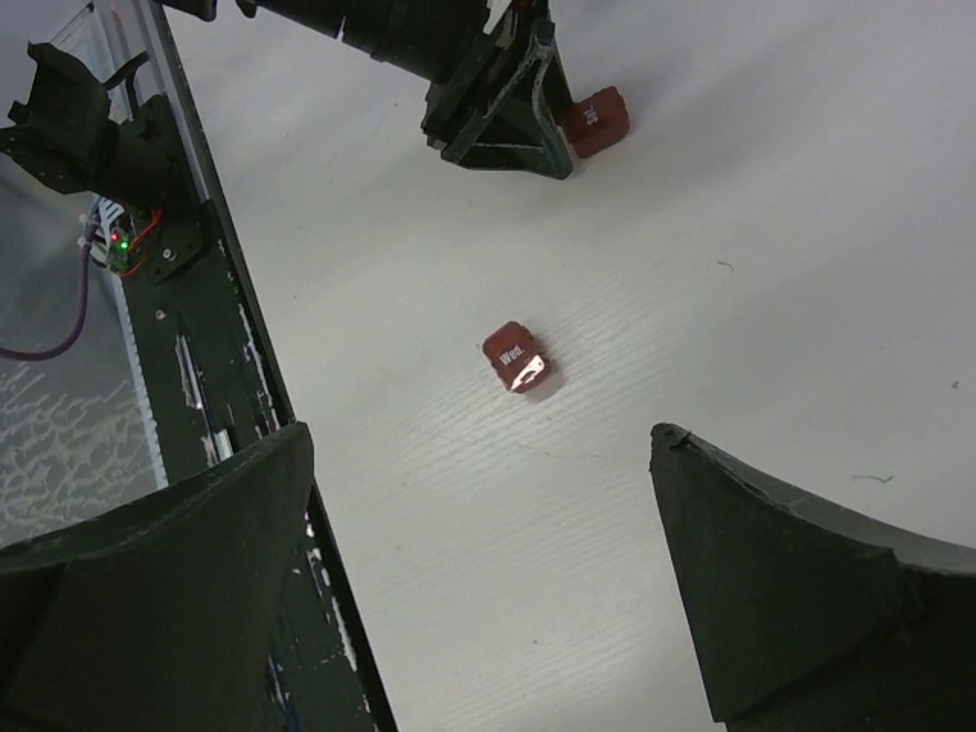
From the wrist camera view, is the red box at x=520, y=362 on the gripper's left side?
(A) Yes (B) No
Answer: B
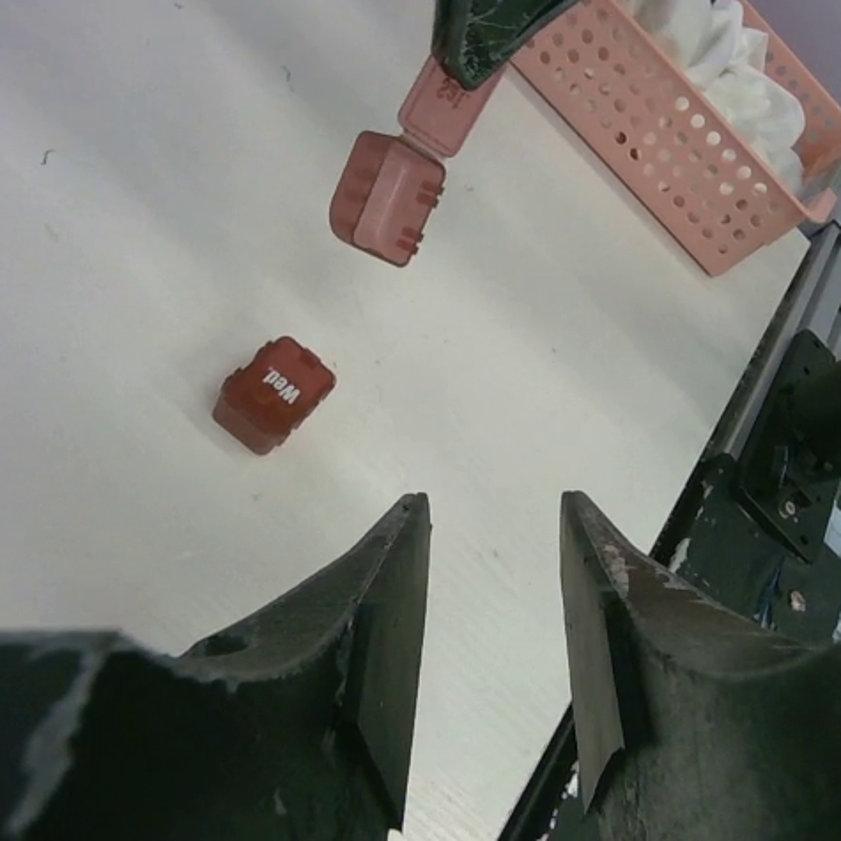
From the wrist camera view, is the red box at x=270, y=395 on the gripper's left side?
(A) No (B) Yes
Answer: B
